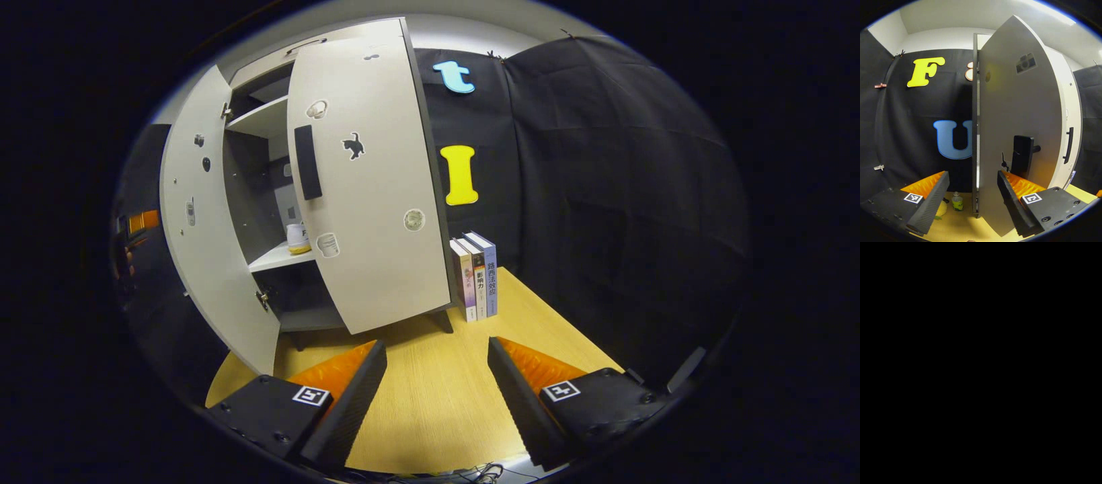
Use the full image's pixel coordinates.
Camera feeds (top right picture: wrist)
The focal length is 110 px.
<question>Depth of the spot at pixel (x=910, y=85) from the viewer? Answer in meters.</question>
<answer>0.629 meters</answer>
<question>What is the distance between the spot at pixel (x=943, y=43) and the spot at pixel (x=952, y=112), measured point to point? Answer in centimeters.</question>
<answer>77.3 centimeters</answer>
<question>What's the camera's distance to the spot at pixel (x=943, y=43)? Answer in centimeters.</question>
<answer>70.7 centimeters</answer>
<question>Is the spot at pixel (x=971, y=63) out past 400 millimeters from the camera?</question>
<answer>yes</answer>
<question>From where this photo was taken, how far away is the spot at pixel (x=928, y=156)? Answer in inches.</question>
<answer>25.2 inches</answer>
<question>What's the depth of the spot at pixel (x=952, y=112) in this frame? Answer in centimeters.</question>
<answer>69.2 centimeters</answer>
